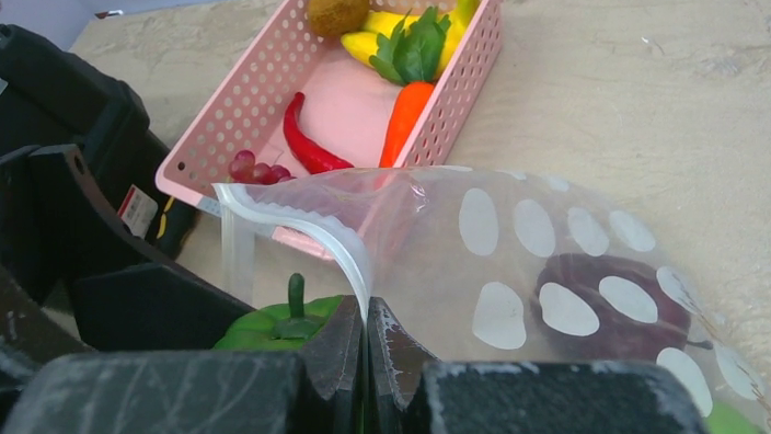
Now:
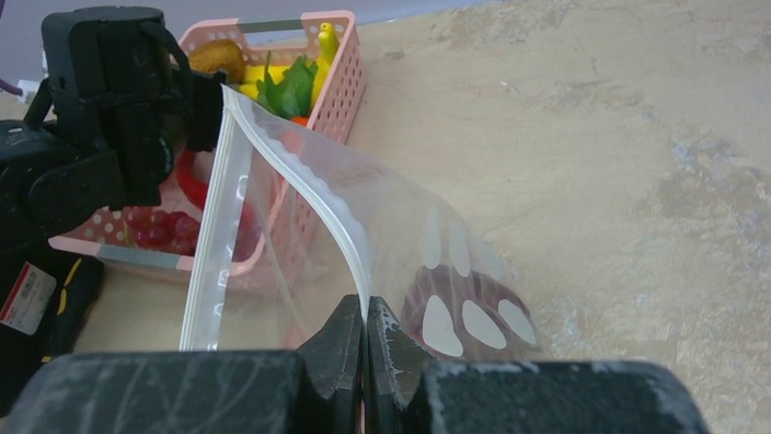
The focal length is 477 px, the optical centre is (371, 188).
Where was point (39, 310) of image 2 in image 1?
[143, 231]
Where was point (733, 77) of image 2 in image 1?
out of view
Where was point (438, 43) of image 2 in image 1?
out of view
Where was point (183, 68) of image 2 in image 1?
moved
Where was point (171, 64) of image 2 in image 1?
moved
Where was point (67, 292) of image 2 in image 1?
[166, 217]
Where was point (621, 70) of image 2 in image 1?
out of view
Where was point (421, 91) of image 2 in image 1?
[543, 42]
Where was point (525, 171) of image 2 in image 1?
[660, 147]
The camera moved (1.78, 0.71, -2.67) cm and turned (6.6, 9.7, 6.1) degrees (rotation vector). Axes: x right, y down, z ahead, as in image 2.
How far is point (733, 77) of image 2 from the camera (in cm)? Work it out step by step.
Match in image 1: out of view, so can't triangulate
Estimated depth: about 42.5 cm
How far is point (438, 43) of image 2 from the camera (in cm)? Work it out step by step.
Match in image 1: out of view, so can't triangulate
Estimated depth: about 54.9 cm
